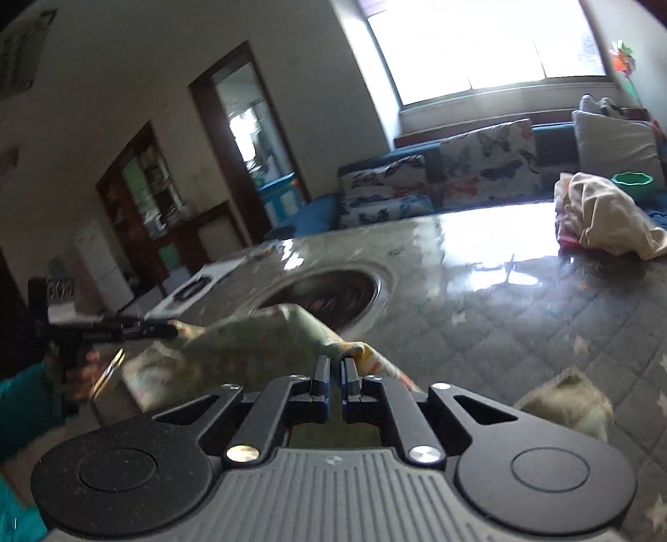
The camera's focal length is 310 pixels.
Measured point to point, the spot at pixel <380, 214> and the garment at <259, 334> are 1746 mm apart.
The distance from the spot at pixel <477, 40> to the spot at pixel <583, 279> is 2754 mm.
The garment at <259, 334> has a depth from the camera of 175 mm.
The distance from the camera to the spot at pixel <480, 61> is 1891 mm.
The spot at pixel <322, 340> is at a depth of 164 mm.
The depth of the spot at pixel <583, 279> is 289 mm.
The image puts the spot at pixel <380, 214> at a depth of 1824 mm.
